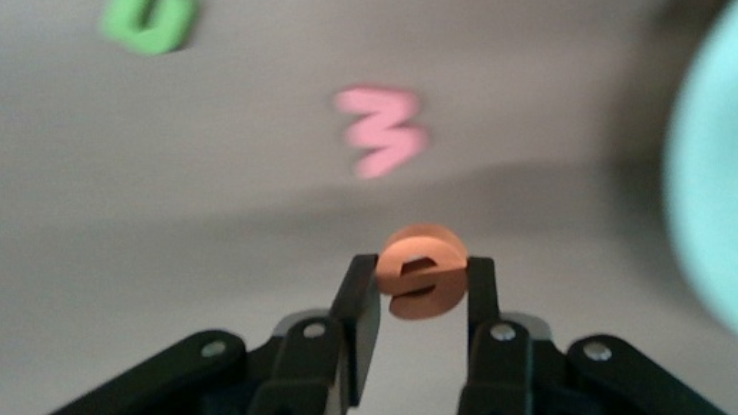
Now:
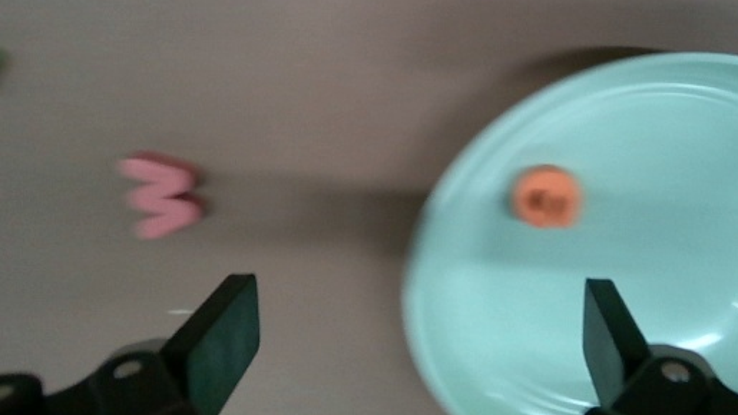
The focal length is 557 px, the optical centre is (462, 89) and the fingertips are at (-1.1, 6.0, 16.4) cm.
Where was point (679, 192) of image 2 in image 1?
out of view
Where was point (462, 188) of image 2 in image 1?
[724, 65]
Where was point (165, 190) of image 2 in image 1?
[389, 120]
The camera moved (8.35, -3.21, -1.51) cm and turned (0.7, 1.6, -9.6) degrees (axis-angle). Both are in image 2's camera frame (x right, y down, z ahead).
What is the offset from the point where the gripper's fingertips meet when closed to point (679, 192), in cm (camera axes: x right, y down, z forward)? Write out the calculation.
Match in image 1: out of view, so can't triangulate
Estimated depth ≈ 22.6 cm
Right of the camera = (x - centre x) * depth / focal length = (679 - 462) * 22.6 / 557 = 8.8 cm
Down from the camera = (y - centre y) * depth / focal length = (192 - 89) * 22.6 / 557 = 4.2 cm
From the fingertips = (right, down, depth) - fingertips = (8.8, 4.2, 22.6) - (-1.1, 6.0, 16.4) = (9.9, -1.8, 6.2) cm
Between the fingers? no
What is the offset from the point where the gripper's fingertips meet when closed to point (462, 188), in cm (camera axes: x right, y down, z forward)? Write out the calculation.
Match in image 1: (724, 65)
Lens distortion: small
With the camera's turn undone = (724, 65) rotated by (-0.7, -1.6, 9.6) degrees = (705, 114)
Parallax in x = 705 - 462 = 243 px
Pixels from centre = 705 - 462 = 243 px
Depth = (focal length * move right - pixels from centre * move ahead) / parallax = (557 * 8.35 - 243 * (-1.51)) / 243 = (4650.95 - (-366.93)) / 243 = 5017.88 / 243 = 20.6 cm
Right of the camera = (x - centre x) * depth / focal length = (462 - 462) * 20.6 / 557 = 0.0 cm
Down from the camera = (y - centre y) * depth / focal length = (188 - 89) * 20.6 / 557 = 3.7 cm
From the fingertips = (right, down, depth) - fingertips = (0.0, 3.7, 20.6) - (-1.1, 6.0, 16.4) = (1.1, -2.3, 4.2) cm
Between the fingers? no
